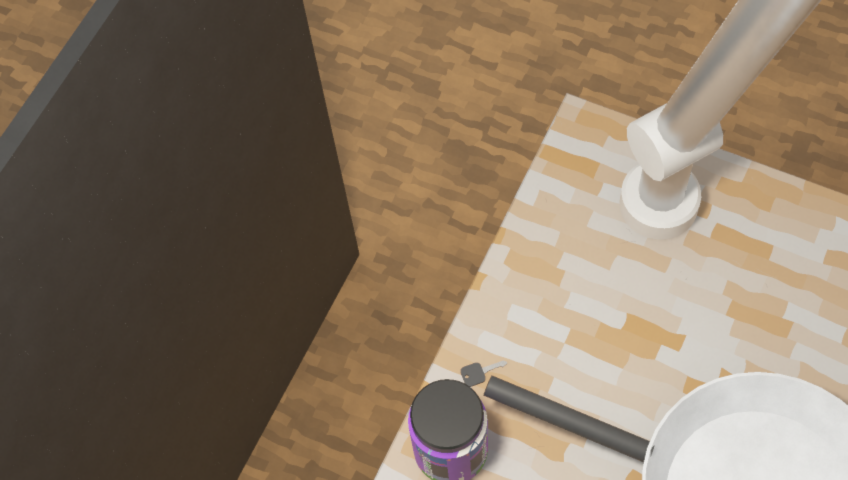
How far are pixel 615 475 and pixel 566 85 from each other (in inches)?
47.71

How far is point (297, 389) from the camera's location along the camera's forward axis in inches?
84.84

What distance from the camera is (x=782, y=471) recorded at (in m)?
1.286

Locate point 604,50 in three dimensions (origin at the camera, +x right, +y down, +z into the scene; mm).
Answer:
(336, -353, 2420)

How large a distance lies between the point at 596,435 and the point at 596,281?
7.68 inches

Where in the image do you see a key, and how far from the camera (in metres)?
(478,372), 1.350 metres

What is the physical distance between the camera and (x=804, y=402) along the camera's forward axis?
50.92 inches

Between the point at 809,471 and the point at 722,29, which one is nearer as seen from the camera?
the point at 722,29

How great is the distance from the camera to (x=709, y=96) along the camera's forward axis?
1128 millimetres

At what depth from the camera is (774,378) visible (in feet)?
4.230

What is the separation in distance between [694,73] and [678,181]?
21.6 cm

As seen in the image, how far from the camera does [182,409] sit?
5.740 feet

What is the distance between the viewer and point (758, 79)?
237.4cm

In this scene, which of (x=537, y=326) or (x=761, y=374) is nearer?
(x=761, y=374)

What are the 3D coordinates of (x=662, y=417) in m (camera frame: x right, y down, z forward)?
(0.242, 0.180, 1.322)

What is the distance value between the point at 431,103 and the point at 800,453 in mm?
1242

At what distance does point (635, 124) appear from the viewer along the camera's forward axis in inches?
50.21

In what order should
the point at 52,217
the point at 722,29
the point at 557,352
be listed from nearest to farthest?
1. the point at 722,29
2. the point at 52,217
3. the point at 557,352
